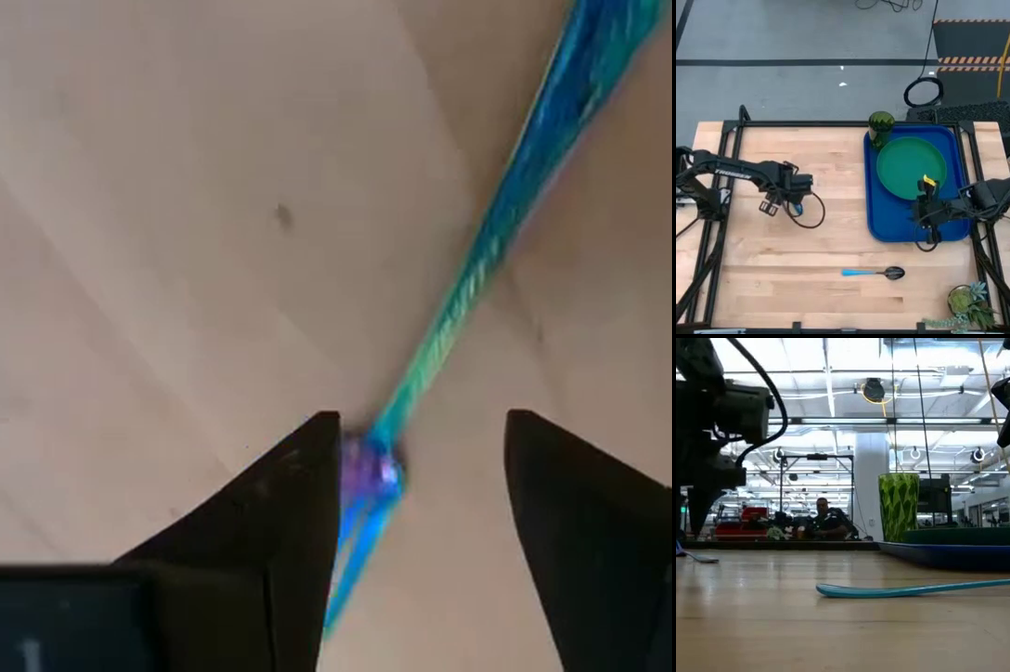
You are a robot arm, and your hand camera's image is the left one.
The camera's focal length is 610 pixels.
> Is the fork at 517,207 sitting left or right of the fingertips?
right
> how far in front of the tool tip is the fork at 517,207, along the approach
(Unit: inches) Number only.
0.5
